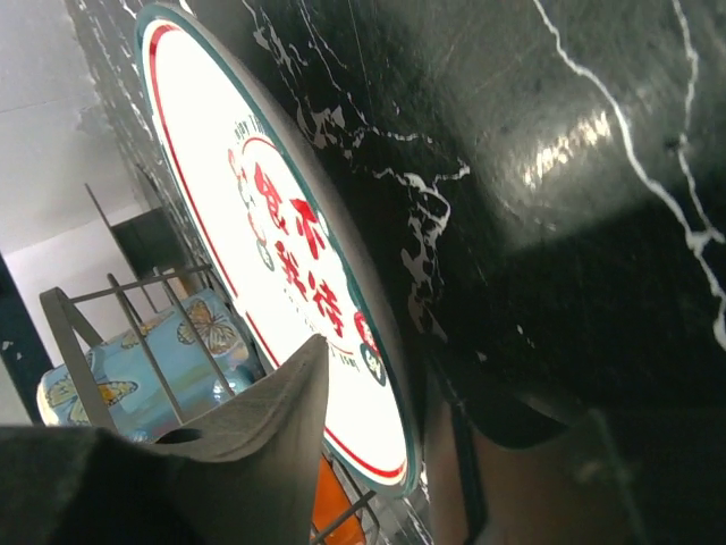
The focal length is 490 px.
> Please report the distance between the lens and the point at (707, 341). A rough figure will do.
around 0.07 m
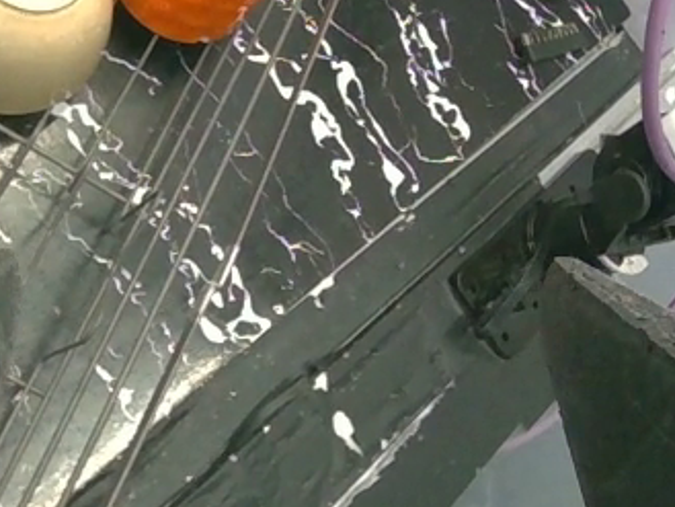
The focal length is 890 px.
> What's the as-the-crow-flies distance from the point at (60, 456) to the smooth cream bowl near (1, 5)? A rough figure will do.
around 0.22 m
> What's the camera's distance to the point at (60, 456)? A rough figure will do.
around 0.45 m
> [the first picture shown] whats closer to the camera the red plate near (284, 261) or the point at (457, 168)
the point at (457, 168)
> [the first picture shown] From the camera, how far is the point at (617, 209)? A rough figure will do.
around 0.07 m
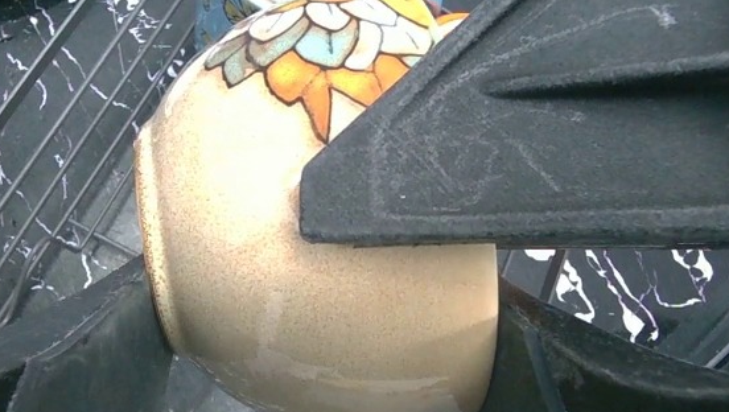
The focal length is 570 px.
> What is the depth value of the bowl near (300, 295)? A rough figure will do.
around 0.10 m
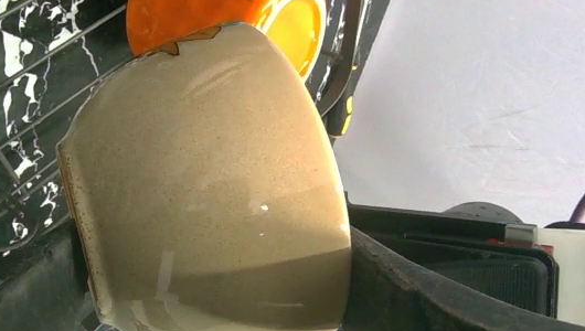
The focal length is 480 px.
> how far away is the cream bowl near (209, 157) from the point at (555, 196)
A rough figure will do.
around 0.63 m
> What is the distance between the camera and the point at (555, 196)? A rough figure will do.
around 0.64 m
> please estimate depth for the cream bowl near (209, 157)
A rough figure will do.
around 0.11 m
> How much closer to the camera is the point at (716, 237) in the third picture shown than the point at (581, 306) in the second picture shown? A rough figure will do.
0.05 m
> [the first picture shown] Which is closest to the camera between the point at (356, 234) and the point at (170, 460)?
the point at (170, 460)
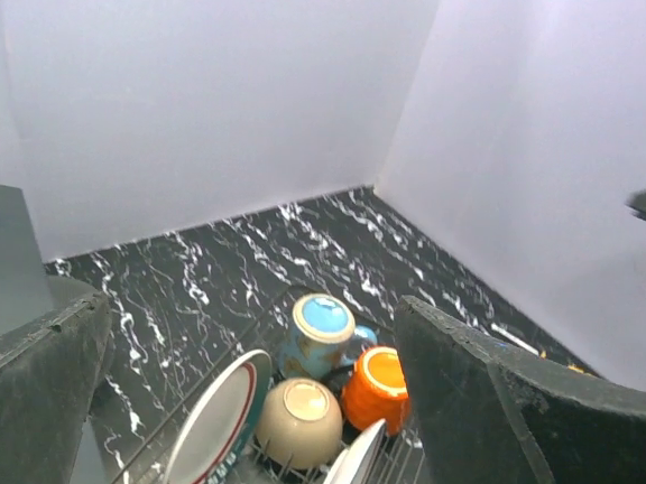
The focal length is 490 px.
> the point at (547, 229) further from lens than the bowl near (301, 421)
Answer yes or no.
yes
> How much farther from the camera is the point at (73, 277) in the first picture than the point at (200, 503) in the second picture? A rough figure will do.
0.47 m
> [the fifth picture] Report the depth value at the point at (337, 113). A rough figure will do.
around 1.03 m
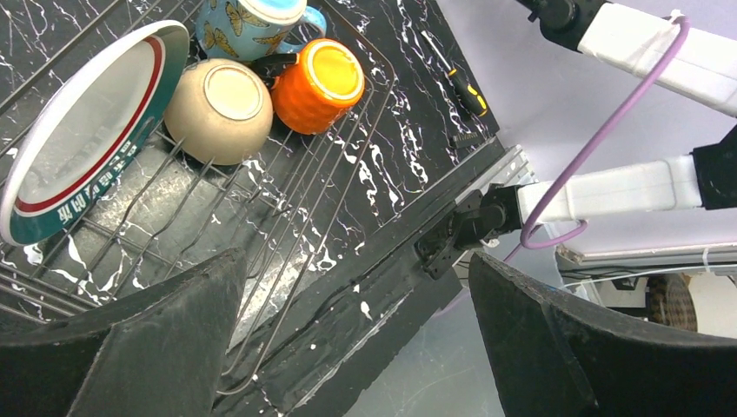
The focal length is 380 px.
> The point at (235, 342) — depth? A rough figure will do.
around 0.42 m
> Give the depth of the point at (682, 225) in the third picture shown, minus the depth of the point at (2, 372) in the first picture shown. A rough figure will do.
-0.51 m
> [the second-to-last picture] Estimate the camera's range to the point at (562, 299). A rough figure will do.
around 0.92 m
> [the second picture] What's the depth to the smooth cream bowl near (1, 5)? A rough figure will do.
around 0.39 m
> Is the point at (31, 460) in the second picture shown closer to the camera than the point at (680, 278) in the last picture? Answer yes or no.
yes
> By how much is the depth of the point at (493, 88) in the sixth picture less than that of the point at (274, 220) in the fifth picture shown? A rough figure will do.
0.26 m
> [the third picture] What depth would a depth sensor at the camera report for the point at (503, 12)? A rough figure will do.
around 0.09 m
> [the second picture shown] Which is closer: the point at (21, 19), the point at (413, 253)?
the point at (21, 19)
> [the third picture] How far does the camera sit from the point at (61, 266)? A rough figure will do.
around 0.32 m
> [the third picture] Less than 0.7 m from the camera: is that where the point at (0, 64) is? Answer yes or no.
yes
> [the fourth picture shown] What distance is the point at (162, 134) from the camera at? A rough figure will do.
around 0.11 m
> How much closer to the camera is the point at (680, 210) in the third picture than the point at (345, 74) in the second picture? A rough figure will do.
0.53 m
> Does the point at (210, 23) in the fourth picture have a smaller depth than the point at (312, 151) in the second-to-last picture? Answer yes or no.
yes
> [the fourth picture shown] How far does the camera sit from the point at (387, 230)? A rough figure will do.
around 0.21 m
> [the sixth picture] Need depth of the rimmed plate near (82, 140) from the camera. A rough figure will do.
around 0.30 m
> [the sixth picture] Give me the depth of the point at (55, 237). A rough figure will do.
around 0.34 m
